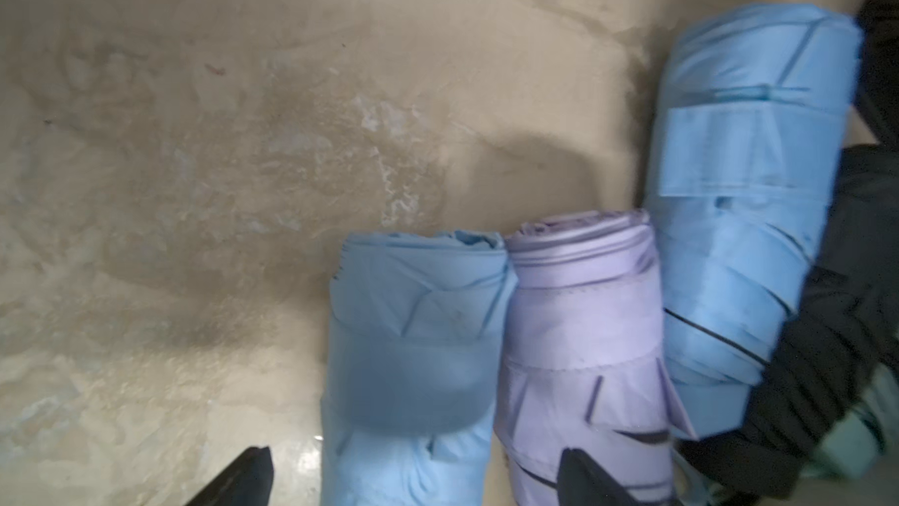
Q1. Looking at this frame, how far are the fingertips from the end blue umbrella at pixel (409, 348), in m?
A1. 0.032 meters

